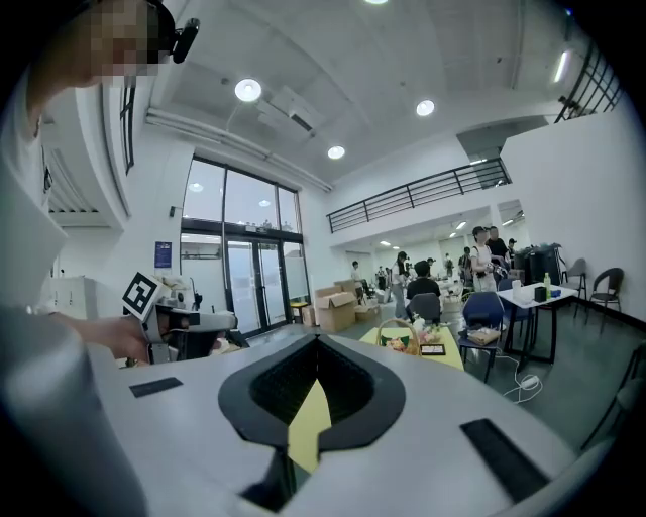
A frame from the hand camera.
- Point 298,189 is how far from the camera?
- 5.01 m
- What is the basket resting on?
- The basket is on a yellow table.
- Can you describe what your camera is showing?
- I see a large white room with a high ceiling, tables and chairs, and several people, with a black gripper in front of me and a person close by on the left.
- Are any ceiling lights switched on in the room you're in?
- Yes, several ceiling lights are on.
